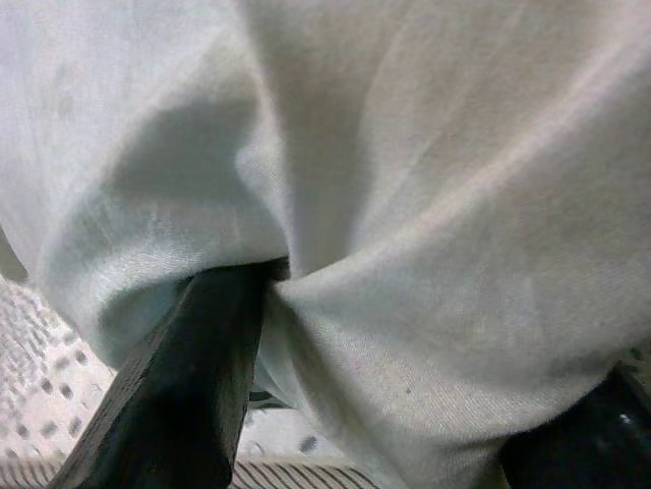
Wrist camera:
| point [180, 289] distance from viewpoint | 79 mm |
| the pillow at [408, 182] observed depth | 60 mm |
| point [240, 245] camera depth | 76 mm |
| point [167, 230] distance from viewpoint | 75 mm |
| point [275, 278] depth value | 81 mm |
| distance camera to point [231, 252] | 76 mm |
